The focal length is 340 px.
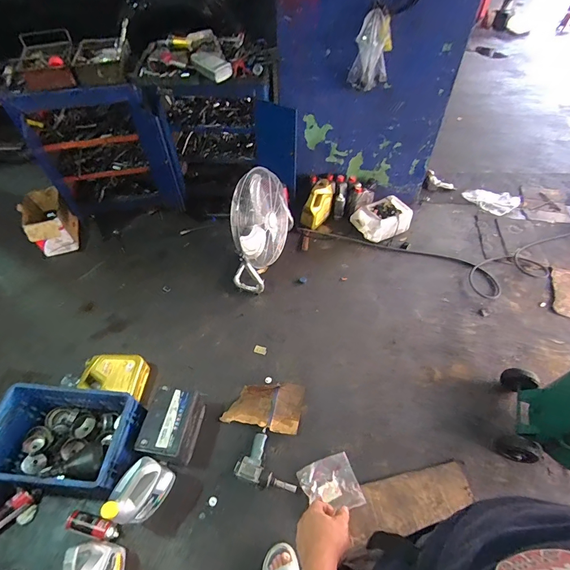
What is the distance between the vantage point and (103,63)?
1.851 meters

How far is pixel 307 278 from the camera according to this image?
206.9cm

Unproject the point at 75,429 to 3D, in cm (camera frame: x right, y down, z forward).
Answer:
(-87.2, 60.2, 142.3)

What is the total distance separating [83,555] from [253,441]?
0.658 metres

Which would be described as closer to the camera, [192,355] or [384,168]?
[192,355]

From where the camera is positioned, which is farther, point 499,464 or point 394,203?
point 394,203

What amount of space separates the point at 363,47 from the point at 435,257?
4.111ft

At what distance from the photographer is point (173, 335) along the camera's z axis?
1.809 metres

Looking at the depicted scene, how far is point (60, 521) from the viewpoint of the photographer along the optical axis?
128.2 centimetres

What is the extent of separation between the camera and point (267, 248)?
6.511 ft

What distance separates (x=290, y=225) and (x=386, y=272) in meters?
0.671

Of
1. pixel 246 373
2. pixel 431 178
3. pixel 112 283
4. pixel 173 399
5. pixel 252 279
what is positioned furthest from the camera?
pixel 431 178

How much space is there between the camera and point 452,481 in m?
1.369

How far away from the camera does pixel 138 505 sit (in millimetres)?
1126

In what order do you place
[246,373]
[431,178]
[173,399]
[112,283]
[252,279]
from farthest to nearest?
[431,178] > [112,283] > [252,279] > [246,373] > [173,399]

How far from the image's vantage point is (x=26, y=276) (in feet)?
7.167

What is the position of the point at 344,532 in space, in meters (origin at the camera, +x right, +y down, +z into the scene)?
(0.098, 0.410, 0.550)

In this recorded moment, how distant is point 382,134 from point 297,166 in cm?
57.3

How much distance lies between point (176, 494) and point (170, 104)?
2141mm

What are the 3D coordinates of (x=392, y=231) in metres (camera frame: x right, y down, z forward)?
(0.696, -0.342, 2.219)

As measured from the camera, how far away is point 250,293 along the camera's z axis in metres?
1.959

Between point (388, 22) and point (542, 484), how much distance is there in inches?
88.46

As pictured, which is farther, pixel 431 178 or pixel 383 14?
pixel 431 178
